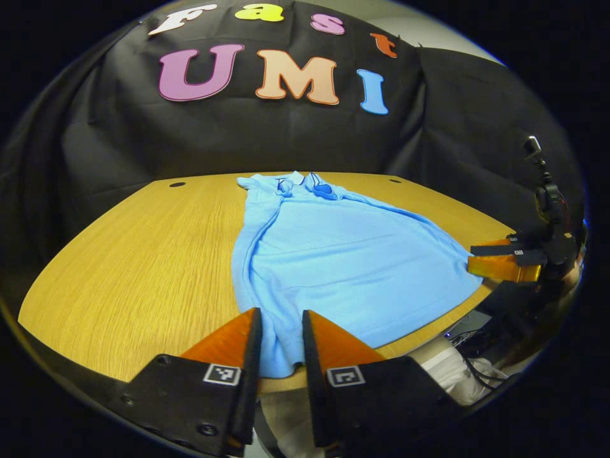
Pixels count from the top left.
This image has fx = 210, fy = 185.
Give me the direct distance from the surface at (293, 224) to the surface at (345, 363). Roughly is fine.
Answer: Close to 246 millimetres.
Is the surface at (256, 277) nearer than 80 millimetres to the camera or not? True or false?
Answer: false
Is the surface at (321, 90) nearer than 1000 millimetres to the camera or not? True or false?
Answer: true
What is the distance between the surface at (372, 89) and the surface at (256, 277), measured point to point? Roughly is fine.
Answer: ~953 millimetres
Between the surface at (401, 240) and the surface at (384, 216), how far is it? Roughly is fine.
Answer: Estimated: 87 millimetres.
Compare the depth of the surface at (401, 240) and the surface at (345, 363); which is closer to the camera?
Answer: Pretty sure it's the surface at (345, 363).
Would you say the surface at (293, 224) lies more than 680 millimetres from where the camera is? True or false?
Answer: false
